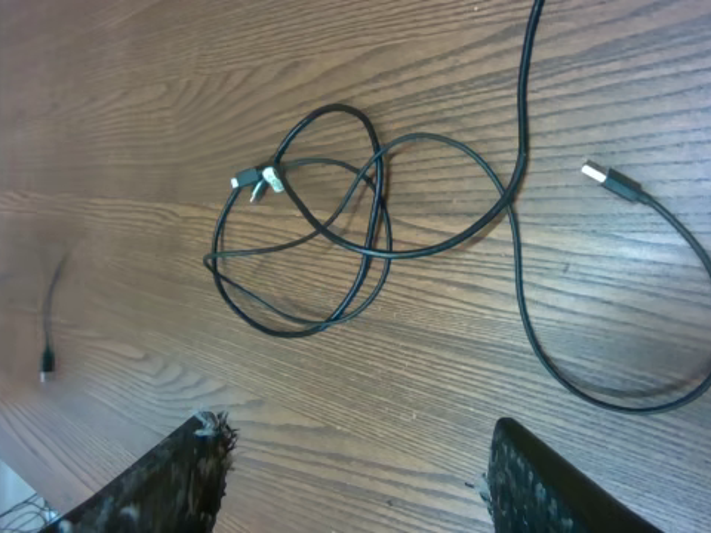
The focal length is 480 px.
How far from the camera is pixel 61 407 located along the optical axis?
643mm

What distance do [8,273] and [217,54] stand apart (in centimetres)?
55.3

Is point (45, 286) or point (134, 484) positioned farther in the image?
point (45, 286)

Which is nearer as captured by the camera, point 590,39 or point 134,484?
point 134,484

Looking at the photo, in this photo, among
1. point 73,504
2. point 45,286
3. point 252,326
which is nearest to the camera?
point 252,326

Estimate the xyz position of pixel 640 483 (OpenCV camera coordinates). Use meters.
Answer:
(0.149, 0.113, 0.246)

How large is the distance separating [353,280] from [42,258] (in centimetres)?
54.4

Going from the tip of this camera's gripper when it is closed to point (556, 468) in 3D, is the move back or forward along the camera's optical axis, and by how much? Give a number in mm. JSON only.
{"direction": "back", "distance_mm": 24}

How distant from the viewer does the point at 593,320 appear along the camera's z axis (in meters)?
0.258

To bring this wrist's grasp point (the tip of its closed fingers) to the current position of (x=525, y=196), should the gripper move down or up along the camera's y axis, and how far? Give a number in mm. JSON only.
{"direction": "up", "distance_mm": 76}

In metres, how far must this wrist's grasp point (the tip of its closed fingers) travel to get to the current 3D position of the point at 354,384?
0.265

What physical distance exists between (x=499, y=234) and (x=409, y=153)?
0.085 metres

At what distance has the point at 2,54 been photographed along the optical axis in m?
0.761

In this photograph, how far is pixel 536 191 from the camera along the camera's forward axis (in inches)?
10.84

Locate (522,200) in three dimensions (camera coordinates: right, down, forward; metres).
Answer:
(0.098, -0.039, 0.281)

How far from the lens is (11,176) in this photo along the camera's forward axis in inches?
29.15

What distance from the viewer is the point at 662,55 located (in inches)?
9.33

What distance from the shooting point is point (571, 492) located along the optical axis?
0.210ft

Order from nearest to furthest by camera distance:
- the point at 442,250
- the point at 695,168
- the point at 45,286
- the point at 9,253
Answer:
the point at 695,168, the point at 442,250, the point at 45,286, the point at 9,253

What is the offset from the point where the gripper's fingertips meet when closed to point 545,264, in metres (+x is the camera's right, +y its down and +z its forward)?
(0.108, -0.036, 0.178)

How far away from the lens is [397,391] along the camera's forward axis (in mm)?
333

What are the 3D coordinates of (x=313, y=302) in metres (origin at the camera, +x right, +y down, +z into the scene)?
(-0.033, 0.028, 0.378)

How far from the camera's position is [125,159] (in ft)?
1.781

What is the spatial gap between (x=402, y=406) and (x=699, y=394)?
174 mm

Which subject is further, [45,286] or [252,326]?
[45,286]

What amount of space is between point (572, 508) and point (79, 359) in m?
0.675

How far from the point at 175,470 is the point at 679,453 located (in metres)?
0.258
